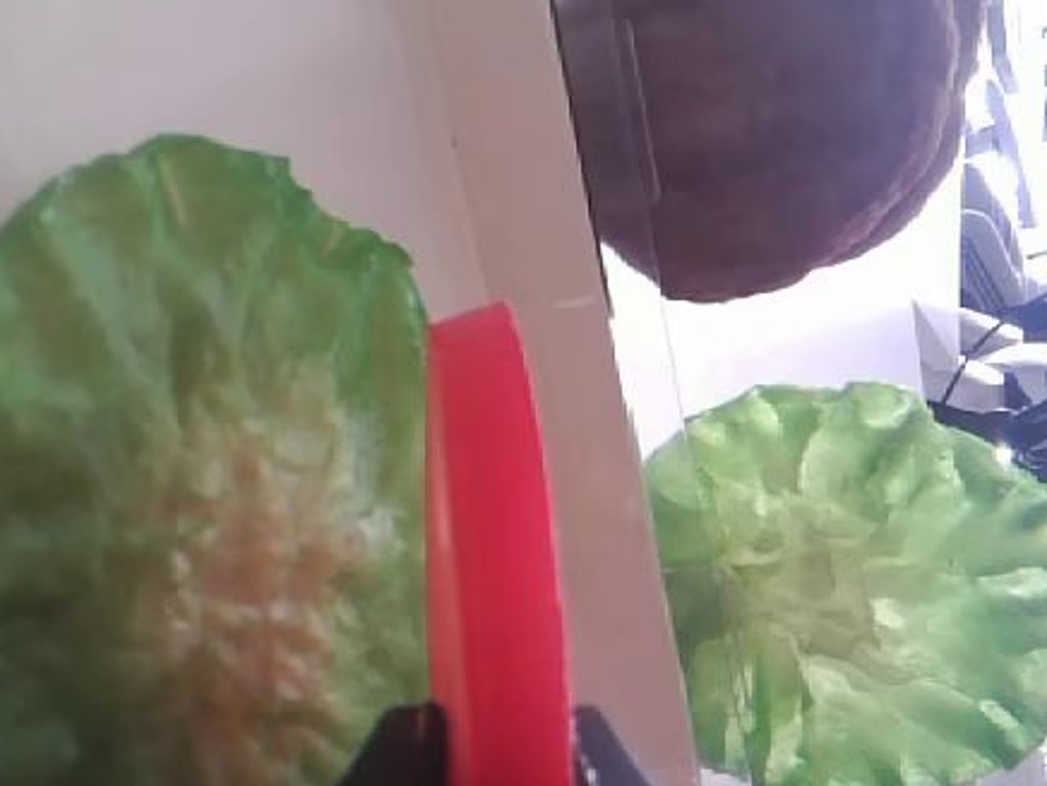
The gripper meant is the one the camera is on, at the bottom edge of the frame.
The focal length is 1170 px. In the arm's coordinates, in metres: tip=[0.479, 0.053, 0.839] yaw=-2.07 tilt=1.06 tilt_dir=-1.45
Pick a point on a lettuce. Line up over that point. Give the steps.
Lettuce: pixel (877, 592)
Going straight down, the gripper lands at: (198, 746)
Gap right in the image: about 0.200 m
Gap up in the image: about 0.028 m
Image right, in the arm's axes = (cos(yaw), sin(yaw)) = (cos(-2.07), sin(-2.07)) = (-0.479, -0.878)
Image up, in the arm's axes = (-sin(yaw), cos(yaw)) = (0.878, -0.479)
Move = gap right * image right + gap up * image up = 0.200 * (-0.479, -0.878) + 0.028 * (0.878, -0.479) = (-0.071, -0.189) m
Goal = tip + move = (0.479, 0.053) + (-0.071, -0.189) = (0.408, -0.136) m
Length of the move = sqrt((-0.071)^2 + (-0.189)^2) = 0.202 m
Lined up before the move (within 0.02 m)? 0.202 >= 0.02, so no
